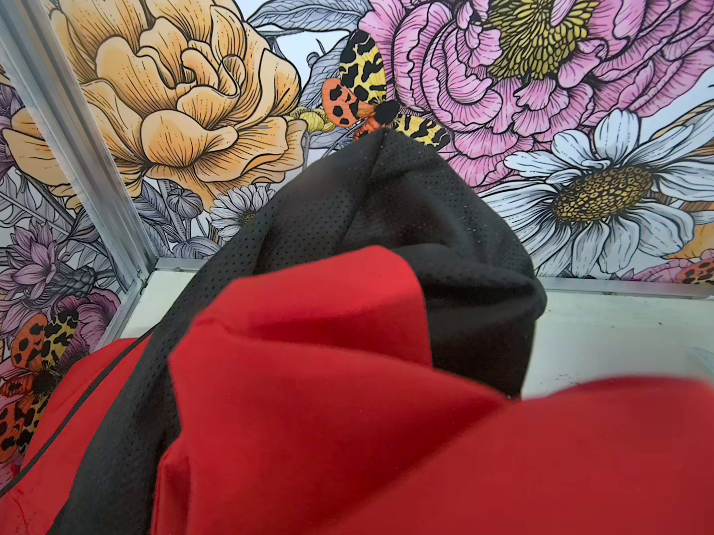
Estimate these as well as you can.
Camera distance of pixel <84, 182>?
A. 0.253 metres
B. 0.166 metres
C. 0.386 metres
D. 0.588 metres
C
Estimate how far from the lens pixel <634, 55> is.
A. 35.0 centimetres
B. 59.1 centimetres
A
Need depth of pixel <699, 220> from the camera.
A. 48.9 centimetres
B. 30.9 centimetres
A
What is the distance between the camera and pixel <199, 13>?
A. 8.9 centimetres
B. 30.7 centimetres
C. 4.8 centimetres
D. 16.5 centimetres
B
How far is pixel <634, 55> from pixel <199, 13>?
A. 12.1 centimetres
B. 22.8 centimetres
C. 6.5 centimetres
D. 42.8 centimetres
D
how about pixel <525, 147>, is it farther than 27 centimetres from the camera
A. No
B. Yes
B
